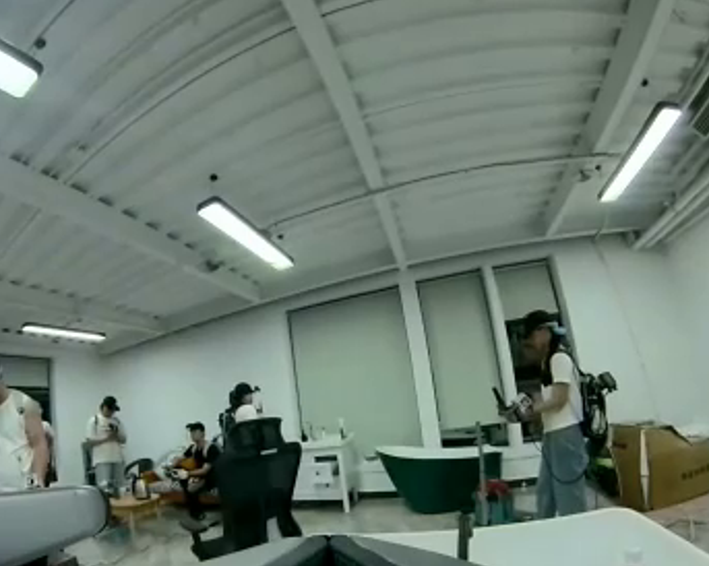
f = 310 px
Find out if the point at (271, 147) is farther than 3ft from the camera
yep
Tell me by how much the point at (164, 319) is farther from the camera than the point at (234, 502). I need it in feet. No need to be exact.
10
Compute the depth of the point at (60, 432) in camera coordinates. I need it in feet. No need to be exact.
11
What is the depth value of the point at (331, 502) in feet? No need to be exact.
10
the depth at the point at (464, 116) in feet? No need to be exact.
7
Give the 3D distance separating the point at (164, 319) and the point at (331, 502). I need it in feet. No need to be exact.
12
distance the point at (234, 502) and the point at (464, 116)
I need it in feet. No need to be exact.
9
